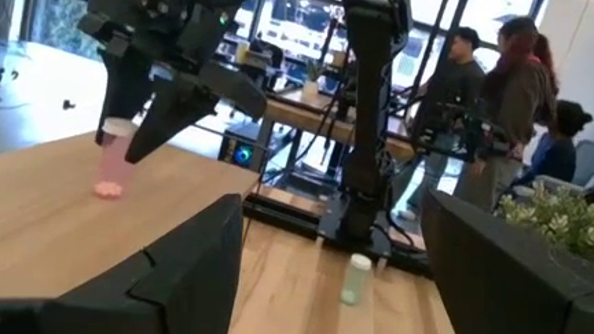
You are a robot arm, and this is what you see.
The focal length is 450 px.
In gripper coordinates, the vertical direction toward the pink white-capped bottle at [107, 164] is down.
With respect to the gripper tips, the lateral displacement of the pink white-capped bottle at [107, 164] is 0.156 m left.
